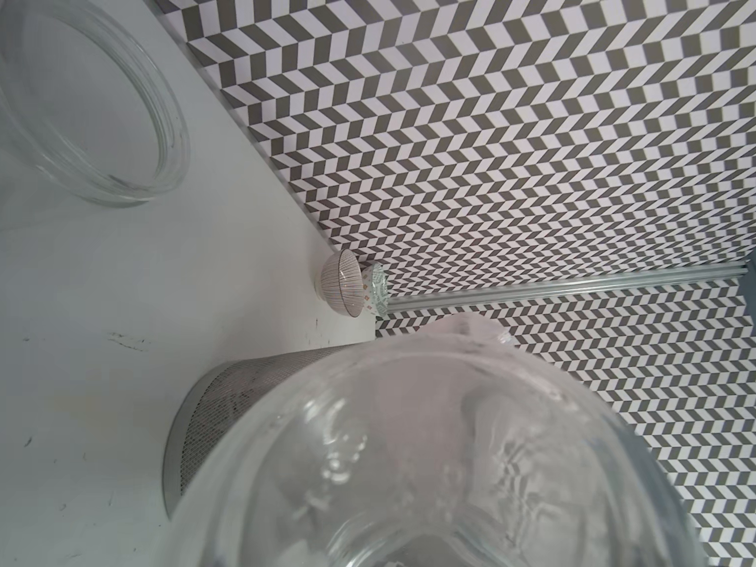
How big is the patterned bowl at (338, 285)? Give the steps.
Real span ≈ 10.3 cm
Opposite edges: (334, 253), (343, 314)
Span in the image = √((343 − 334)² + (314 − 253)²) = 62 px
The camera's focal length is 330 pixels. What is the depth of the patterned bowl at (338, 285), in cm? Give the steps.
Distance = focal length × real span / span in the image = 330 × 10.3 / 62 = 54.8 cm
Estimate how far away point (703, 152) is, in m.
0.481
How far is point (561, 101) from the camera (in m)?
0.402
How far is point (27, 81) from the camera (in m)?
0.218
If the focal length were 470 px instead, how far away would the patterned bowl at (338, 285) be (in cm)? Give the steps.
Distance = focal length × real span / span in the image = 470 × 10.3 / 62 = 78.1 cm
